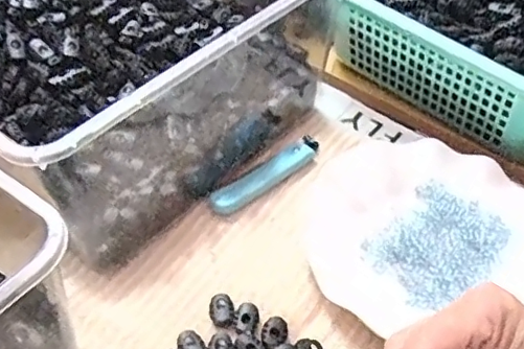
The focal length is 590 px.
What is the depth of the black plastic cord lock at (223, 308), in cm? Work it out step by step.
Opposite edges: (222, 293), (222, 328)
Actual span ≈ 2.4 cm
Span in the image = 328 - 293 = 35 px
Depth = focal length × actual span / span in the image = 590 × 2.4 / 35 = 40.5 cm
